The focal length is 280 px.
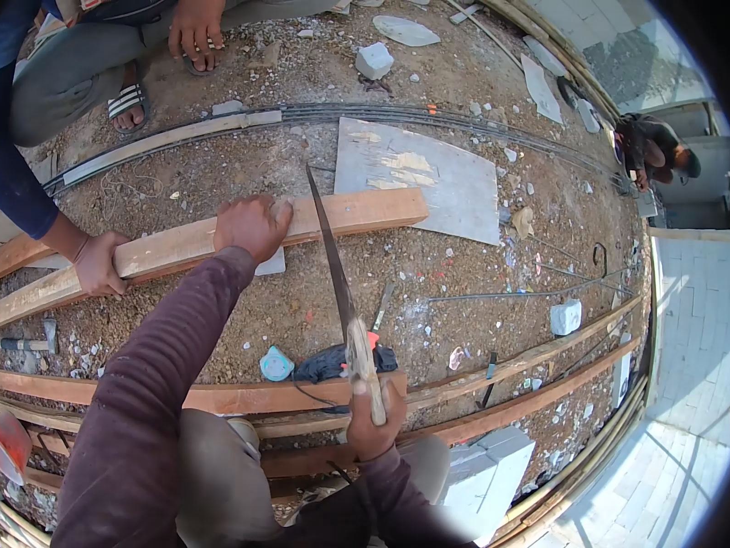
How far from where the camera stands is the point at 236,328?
54.9 cm

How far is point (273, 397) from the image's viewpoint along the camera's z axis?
52.8 cm

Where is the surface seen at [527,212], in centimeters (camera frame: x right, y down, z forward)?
(55.0, -21.2, 81.7)

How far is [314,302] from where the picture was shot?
60.4cm

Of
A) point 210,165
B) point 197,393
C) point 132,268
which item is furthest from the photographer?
point 210,165

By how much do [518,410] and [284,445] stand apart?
744mm

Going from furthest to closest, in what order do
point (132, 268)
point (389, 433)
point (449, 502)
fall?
point (449, 502) > point (132, 268) > point (389, 433)

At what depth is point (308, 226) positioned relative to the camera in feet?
1.43

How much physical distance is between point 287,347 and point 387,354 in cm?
22.8

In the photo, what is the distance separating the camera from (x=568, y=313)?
2.813 ft

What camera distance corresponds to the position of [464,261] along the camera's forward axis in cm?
74.7

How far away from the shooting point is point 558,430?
39.63 inches

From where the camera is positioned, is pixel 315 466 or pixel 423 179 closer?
pixel 315 466

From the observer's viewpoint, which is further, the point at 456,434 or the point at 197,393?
the point at 456,434

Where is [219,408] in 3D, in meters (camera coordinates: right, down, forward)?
(-0.308, 0.289, 0.495)

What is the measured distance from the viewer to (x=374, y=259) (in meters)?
0.65

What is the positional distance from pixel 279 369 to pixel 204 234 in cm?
32.0

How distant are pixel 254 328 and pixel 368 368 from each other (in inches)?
13.20

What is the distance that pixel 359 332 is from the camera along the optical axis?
13.40 inches

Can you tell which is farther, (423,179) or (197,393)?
(423,179)

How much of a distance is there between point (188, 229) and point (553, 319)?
1177 millimetres

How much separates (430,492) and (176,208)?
0.81 meters

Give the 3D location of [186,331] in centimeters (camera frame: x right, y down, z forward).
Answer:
(-16.8, 5.3, 22.3)
